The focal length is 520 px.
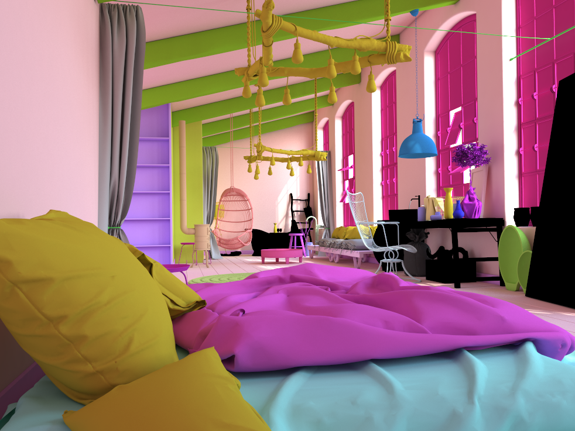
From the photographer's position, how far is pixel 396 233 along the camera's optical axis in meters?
8.33

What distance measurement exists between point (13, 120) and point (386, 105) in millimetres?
8925

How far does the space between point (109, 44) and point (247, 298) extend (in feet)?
10.2

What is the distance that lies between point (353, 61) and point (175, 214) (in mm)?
7215

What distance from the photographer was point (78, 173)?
3605mm

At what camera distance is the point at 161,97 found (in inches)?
329

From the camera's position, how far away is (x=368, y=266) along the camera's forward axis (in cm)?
946

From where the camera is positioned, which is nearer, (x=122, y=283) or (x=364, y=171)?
(x=122, y=283)

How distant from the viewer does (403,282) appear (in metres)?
2.44

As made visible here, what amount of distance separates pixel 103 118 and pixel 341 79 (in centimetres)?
738

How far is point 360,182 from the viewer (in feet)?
36.9

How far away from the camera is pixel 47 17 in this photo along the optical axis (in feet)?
9.27

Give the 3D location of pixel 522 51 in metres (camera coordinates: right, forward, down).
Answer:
(2.81, 6.23, -1.96)

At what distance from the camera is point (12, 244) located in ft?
4.60

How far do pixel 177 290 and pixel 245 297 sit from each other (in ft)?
1.11

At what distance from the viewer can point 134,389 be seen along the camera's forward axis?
52.7 inches

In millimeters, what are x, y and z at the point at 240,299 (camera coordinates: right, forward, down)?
(-225, 2471, 402)

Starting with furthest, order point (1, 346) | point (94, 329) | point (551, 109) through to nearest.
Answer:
point (551, 109) > point (1, 346) > point (94, 329)

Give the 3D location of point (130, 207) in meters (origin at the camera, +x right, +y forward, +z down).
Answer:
(-2.78, 9.21, -0.13)

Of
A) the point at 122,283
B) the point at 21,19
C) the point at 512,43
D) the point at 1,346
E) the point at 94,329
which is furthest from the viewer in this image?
the point at 512,43

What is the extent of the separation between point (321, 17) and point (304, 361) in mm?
5922

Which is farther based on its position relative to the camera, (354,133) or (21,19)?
(354,133)

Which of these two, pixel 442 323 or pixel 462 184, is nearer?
pixel 442 323
